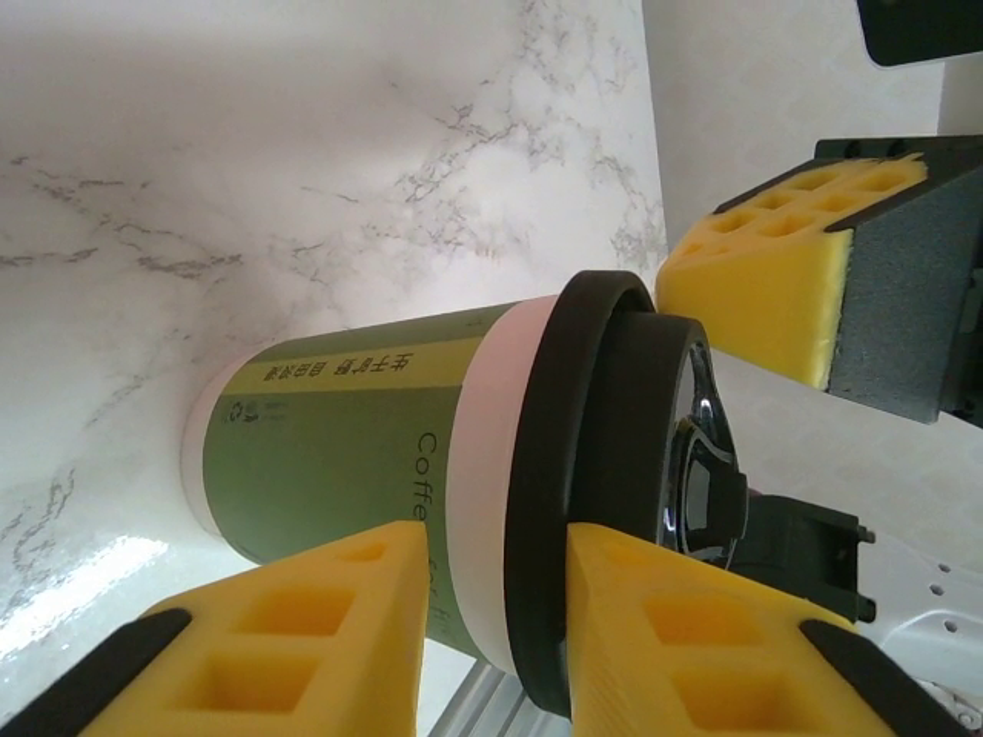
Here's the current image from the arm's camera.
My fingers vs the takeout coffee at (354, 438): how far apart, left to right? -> 28 millimetres left, more or less.
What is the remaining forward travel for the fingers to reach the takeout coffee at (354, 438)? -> That'd be 27 millimetres.
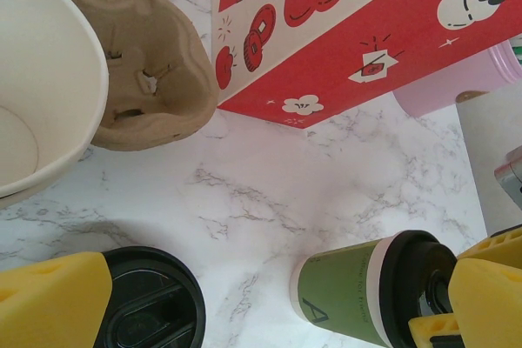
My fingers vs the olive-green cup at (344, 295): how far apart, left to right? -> 46 millimetres right, more or less.
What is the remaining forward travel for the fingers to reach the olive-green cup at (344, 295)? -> That'd be 101 millimetres.
